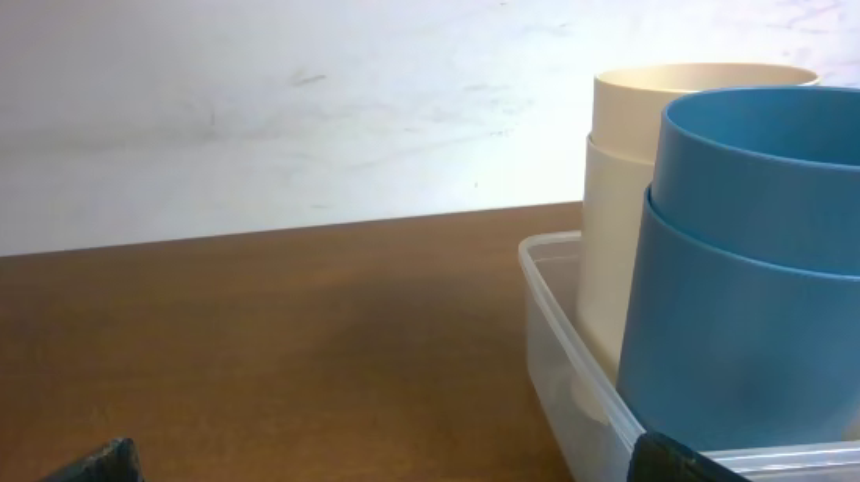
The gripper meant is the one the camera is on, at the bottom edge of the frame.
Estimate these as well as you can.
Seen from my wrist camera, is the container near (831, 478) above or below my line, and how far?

0.065 m down

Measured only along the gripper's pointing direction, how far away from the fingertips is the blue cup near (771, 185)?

0.064 m

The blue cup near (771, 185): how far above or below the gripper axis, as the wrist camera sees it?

0.036 m up

